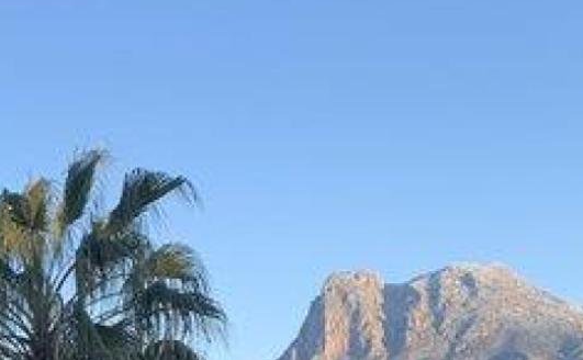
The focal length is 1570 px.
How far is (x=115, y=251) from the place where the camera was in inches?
936

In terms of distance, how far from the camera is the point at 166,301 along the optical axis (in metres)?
23.8

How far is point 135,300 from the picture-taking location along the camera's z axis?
78.0ft

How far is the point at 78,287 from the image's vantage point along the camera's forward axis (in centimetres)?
2363

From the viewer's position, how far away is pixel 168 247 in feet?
79.3

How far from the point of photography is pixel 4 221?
23253 mm

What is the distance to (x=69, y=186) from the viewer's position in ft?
79.3

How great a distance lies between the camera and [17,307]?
76.4 feet

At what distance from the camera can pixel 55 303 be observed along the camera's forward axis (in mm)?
23509
